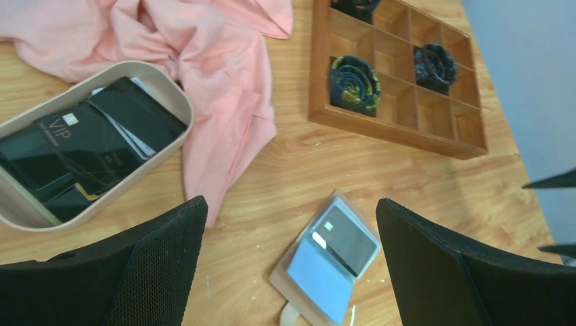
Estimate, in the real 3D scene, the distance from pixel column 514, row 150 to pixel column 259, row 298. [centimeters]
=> approximately 64.7 cm
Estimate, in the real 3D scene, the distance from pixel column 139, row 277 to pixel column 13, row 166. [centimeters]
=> approximately 26.1 cm
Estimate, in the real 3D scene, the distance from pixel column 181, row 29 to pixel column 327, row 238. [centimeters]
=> approximately 30.5 cm
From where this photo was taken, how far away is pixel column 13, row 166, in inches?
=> approximately 9.9 in
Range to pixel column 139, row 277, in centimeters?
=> approximately 8.5 cm
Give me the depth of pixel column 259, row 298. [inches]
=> approximately 13.5 in
